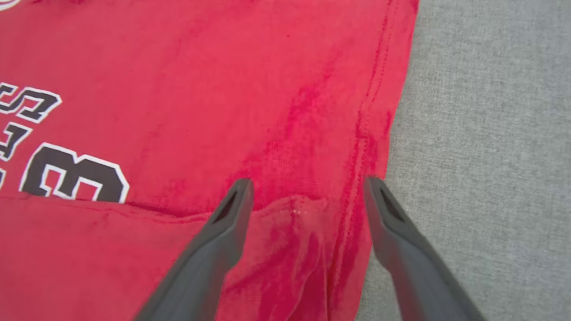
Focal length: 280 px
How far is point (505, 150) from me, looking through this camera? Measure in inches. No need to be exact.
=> 5
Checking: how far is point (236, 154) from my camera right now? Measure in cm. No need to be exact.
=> 16
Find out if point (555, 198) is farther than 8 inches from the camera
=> No.
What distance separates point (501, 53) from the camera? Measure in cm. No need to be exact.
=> 15
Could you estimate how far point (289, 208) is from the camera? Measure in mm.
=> 136
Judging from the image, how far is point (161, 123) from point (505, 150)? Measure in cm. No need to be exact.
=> 19
